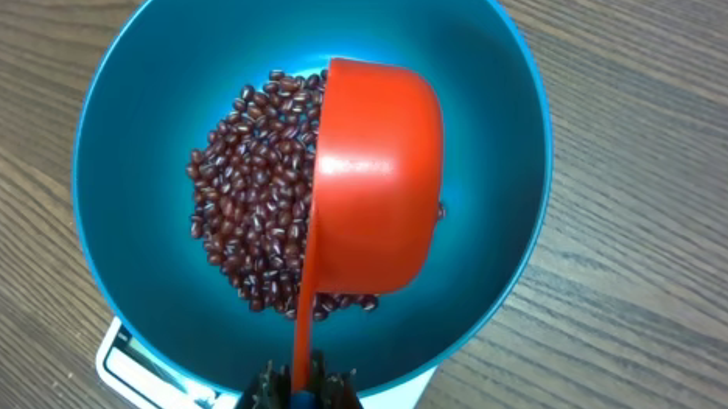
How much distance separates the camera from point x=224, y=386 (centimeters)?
Approx. 15.9 centimeters.
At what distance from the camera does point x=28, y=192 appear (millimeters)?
Approx. 289 millimeters.
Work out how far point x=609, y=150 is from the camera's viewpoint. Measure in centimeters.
Approx. 26.4 centimeters.
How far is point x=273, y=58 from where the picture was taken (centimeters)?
Approx. 23.4 centimeters.
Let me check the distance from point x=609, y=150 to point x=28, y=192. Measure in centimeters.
Approx. 32.8 centimeters.
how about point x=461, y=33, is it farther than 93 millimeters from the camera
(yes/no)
Yes.
